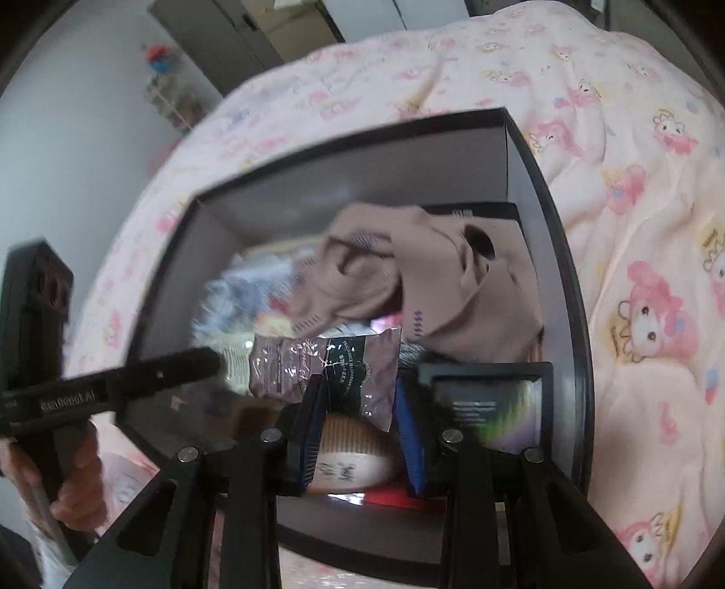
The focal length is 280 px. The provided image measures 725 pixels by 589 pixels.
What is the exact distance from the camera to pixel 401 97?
354mm

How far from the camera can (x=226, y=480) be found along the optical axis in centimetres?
6.2

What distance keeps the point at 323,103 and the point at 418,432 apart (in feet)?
1.938

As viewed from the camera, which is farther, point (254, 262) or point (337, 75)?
point (337, 75)

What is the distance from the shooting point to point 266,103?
647 mm

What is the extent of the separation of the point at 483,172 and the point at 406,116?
8.84 inches

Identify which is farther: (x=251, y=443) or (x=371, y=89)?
(x=371, y=89)

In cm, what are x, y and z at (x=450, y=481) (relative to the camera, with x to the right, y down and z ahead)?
(2.5, 4.7, 6.3)

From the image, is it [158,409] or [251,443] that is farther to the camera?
[158,409]

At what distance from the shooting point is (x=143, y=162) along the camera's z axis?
1503 mm

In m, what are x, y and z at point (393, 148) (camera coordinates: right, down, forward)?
(0.024, -0.113, 0.174)

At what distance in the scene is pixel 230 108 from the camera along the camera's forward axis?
82.1 centimetres

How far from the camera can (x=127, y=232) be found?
706mm

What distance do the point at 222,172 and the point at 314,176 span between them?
1.339 ft

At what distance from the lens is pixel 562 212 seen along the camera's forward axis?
0.595 ft

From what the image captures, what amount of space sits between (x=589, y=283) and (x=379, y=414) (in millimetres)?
175

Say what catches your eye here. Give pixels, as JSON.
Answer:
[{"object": "small black box", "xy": [489, 398]}]

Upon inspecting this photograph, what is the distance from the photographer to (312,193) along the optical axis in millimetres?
224
